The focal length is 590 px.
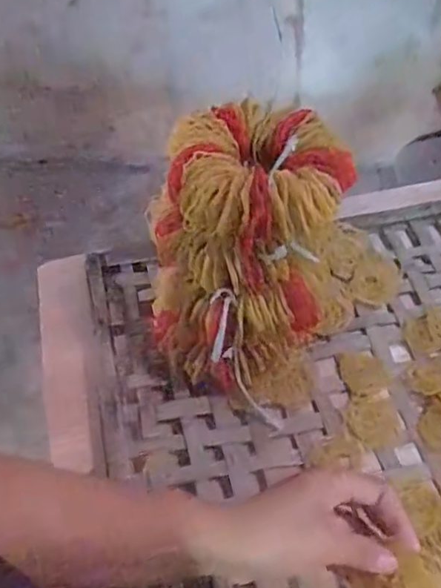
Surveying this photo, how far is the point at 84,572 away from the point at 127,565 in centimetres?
2.6

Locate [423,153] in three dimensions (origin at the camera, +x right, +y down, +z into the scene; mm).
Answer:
(592, -408, 1672)

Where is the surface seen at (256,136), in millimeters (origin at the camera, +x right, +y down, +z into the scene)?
(37, -159, 589)

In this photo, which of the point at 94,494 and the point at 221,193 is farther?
the point at 221,193

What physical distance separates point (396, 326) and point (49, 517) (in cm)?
48.0

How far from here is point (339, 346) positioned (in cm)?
71.7

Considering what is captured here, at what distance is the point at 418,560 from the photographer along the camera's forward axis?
1.343ft

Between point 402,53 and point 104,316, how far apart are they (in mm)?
1110

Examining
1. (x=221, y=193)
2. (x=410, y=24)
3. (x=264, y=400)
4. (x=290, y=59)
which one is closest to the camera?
(x=221, y=193)

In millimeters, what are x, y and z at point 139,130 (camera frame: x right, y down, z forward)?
(-242, -491, 1761)

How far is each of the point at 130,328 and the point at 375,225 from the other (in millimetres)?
359

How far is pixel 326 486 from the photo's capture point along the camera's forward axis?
0.407 meters

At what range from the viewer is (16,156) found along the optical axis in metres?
1.853

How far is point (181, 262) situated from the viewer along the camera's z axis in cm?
62.7

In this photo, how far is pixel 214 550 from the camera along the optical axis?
38.8cm

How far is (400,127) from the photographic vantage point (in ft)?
5.269

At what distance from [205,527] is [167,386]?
0.974 feet

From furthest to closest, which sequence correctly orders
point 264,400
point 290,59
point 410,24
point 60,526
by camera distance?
point 290,59, point 410,24, point 264,400, point 60,526

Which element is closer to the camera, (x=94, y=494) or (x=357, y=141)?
(x=94, y=494)

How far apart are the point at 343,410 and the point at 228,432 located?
0.431 ft

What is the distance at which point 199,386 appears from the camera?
26.47 inches

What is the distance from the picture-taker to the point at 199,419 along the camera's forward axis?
0.666 metres
